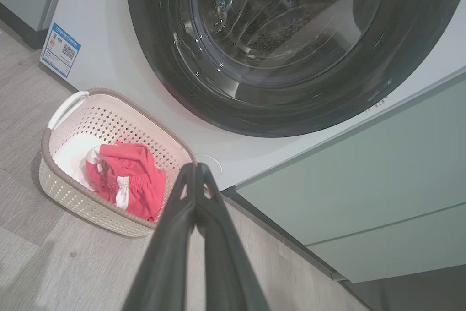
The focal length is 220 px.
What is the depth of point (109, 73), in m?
0.514
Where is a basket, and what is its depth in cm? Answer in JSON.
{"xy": [97, 119], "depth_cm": 52.3}
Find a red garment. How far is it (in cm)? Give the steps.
Location: (125, 177)
Edges: (86, 158), (164, 190)
Size in the image = sqrt((164 - 86)^2 + (190 - 158)^2) = 84 px
True size ≈ 17.5 cm
Distance = focal length * true size / size in the image = 220 * 17.5 / 84 = 45.8 cm
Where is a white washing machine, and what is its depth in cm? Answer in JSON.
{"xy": [262, 65], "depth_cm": 45.7}
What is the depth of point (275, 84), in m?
0.451
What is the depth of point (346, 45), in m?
0.376
